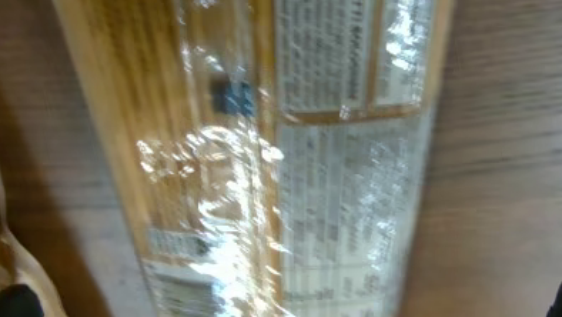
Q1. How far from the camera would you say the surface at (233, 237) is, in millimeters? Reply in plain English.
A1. I'd estimate 126 mm.

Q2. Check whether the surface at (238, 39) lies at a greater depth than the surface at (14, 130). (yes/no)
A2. no

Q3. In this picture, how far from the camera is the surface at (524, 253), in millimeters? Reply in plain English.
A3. Somewhere near 168 mm.

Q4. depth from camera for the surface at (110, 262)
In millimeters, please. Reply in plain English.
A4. The camera is 183 mm from the surface at (110, 262).

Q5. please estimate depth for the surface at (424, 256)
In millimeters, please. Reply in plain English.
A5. Roughly 172 mm.

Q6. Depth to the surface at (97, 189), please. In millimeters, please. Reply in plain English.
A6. It's 162 mm away.

